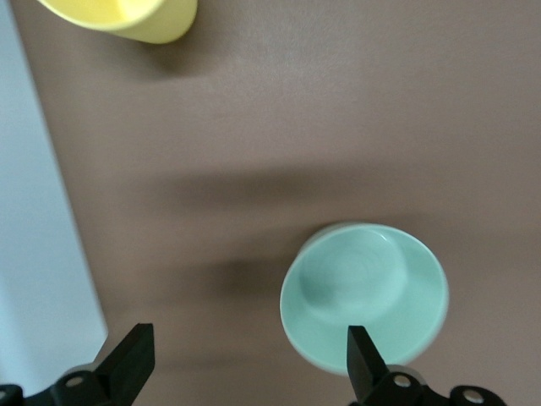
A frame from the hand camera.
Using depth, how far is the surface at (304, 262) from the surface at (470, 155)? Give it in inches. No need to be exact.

6 inches

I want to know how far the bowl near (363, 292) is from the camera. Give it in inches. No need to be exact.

11 inches

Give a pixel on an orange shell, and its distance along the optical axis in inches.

Not found

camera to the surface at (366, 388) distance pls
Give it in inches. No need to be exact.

5 inches

